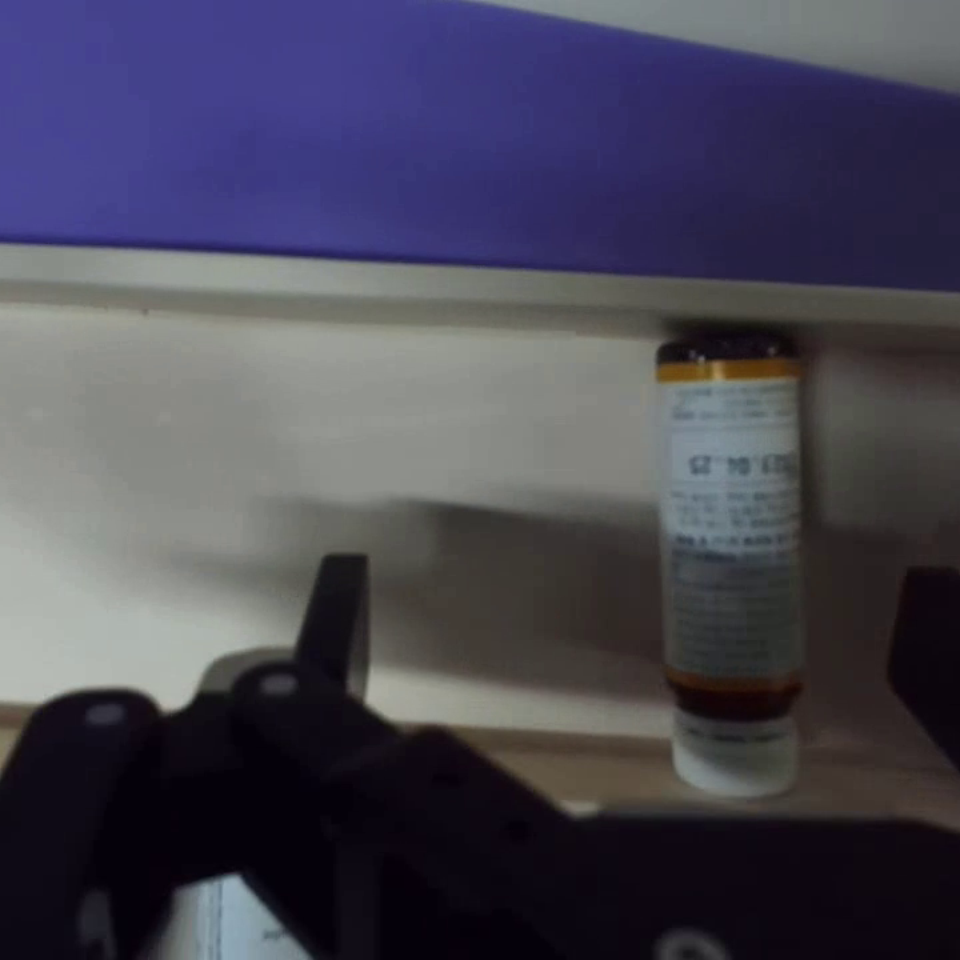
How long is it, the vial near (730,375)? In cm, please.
I'd guess 8.1cm.

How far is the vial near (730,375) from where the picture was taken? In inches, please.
6.4in or so.

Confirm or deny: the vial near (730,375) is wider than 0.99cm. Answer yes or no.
yes

